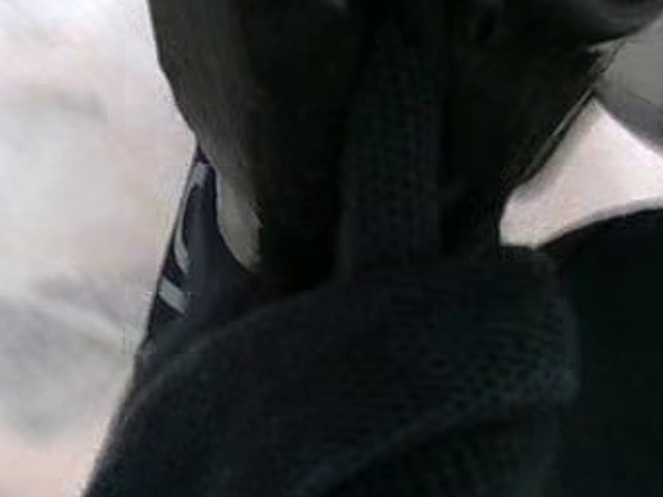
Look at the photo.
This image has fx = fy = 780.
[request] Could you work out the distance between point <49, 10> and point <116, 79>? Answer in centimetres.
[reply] about 7.4 centimetres
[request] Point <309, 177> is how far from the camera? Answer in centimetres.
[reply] about 6.4 centimetres
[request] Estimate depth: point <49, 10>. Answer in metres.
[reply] about 0.665 metres
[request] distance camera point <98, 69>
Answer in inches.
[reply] about 26.6 inches
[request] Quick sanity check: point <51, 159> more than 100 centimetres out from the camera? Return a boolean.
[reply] false
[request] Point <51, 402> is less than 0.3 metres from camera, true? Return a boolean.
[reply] false
